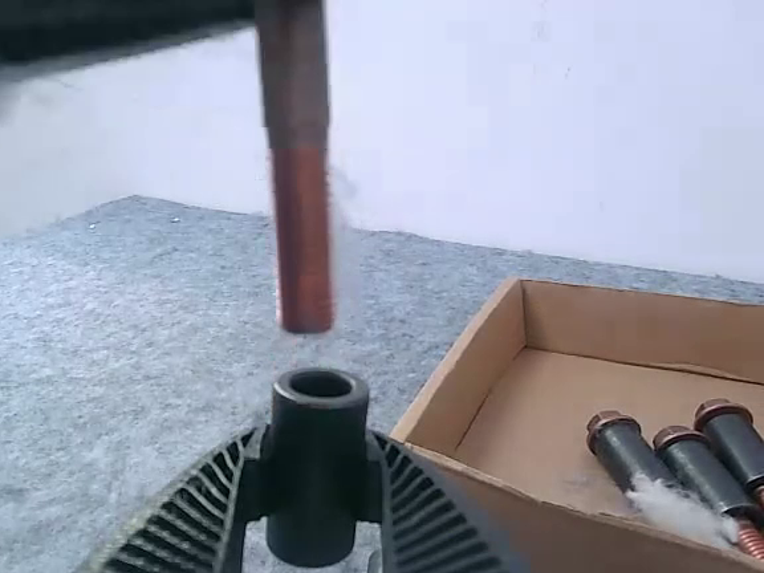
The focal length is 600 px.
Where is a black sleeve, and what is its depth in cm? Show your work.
Location: (317, 459)
Endpoints: (312, 567), (315, 368)
Apparent size = √((315 − 312)² + (567 − 368)²) = 199 px
Real size ≈ 3.9 cm
Depth = focal length × real size / apparent size = 600 × 3.9 / 199 = 11.8 cm
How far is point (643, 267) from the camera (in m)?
0.413
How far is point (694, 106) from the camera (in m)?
0.360
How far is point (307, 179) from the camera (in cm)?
8.2
